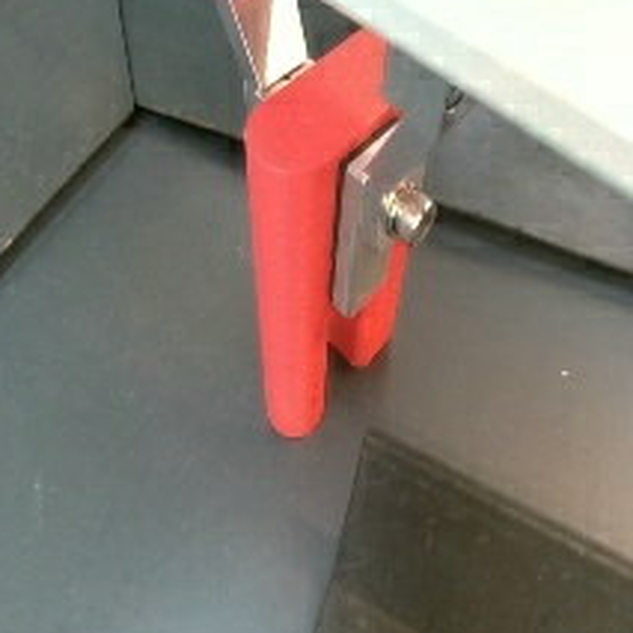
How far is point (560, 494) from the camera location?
17.3cm

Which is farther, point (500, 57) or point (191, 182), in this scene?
point (191, 182)

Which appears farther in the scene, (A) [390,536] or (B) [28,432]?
(B) [28,432]

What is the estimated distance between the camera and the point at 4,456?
184mm

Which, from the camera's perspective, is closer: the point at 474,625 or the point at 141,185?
the point at 474,625

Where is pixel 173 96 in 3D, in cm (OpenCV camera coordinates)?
(-8.9, -10.3, 28.9)

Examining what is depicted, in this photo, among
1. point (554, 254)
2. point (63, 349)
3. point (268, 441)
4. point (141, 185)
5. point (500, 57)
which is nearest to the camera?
point (500, 57)

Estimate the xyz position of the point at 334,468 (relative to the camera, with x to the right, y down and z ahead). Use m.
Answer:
(0.007, 0.044, 0.180)

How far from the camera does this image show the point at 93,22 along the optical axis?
11.18 inches

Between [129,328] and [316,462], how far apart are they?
10.3 cm

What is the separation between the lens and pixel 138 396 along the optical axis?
0.198 m

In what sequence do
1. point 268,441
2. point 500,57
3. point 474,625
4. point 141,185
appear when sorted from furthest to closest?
point 141,185, point 268,441, point 474,625, point 500,57

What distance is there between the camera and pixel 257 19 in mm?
133

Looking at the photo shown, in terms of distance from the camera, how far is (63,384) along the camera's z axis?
7.92 inches

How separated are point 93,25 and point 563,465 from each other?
0.309 meters

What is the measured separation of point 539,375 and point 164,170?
0.217 metres

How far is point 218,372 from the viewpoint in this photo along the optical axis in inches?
8.00

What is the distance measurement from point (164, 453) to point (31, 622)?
2.46 inches

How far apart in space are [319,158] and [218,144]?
0.186 m

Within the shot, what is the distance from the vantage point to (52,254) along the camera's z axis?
0.244 metres

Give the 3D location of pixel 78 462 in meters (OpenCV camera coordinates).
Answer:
(-0.097, 0.044, 0.182)

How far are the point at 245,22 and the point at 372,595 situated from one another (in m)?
0.135

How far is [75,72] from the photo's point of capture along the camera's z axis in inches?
10.72
